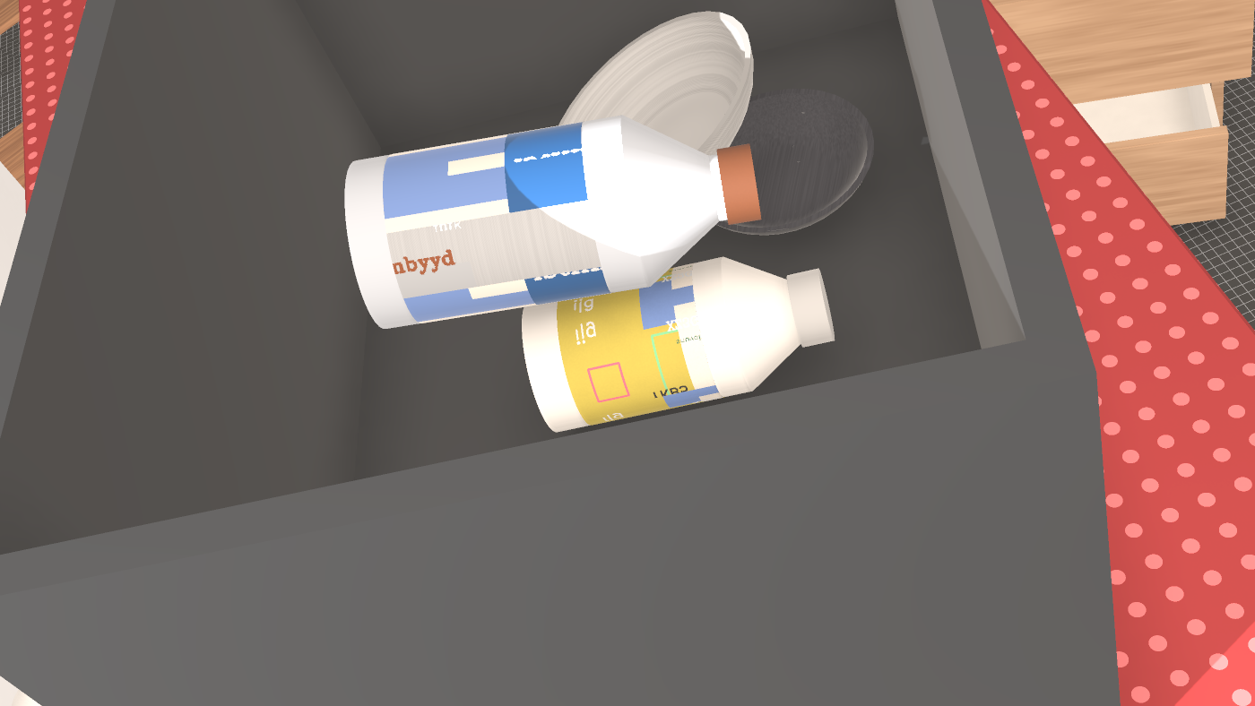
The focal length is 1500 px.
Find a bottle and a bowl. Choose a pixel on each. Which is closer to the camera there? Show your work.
Bottle: at (669, 340), depth ≈ 59.1 cm
Bowl: at (802, 157), depth ≈ 69.5 cm
Compare the depths: 59.1 < 69.5
Answer: bottle
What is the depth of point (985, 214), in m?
0.389
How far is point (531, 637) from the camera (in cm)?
41.3
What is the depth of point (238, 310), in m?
0.583
